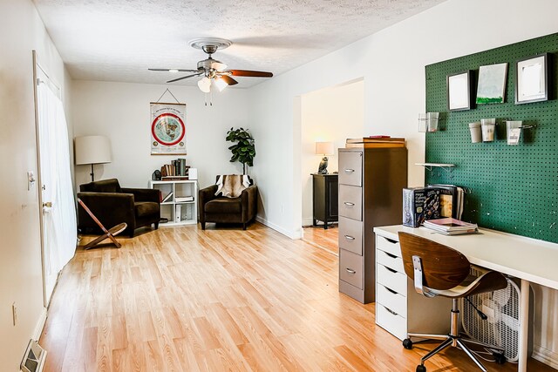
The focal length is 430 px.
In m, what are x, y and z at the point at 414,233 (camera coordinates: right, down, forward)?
(0.93, 0.32, 2.95)

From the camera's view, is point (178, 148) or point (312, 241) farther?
point (178, 148)

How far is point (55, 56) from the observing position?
4766 millimetres

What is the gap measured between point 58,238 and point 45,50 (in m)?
1.82

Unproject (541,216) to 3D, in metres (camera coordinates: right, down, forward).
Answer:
(1.58, 0.18, 2.57)

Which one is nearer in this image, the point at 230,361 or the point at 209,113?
the point at 230,361

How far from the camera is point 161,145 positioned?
764 cm

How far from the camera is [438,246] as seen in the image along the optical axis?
2301mm

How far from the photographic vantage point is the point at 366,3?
3340mm

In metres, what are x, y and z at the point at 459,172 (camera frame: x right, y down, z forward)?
(1.34, -0.10, 3.16)

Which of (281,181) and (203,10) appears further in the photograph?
(281,181)

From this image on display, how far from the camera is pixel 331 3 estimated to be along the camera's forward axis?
3369 mm

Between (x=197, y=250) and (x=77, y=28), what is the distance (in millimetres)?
2900

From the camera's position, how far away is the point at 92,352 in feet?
9.01

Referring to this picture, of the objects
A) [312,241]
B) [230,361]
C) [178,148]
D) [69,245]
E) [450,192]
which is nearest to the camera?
[230,361]

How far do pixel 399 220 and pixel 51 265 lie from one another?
10.7 feet

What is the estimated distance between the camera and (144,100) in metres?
7.45

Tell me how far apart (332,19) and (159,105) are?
15.1 ft

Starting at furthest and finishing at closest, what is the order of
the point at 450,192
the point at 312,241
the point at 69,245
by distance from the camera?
the point at 312,241, the point at 69,245, the point at 450,192

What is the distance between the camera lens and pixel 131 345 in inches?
112

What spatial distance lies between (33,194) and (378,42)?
10.6ft

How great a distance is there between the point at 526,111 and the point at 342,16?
1.73m

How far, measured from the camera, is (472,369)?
2514 millimetres
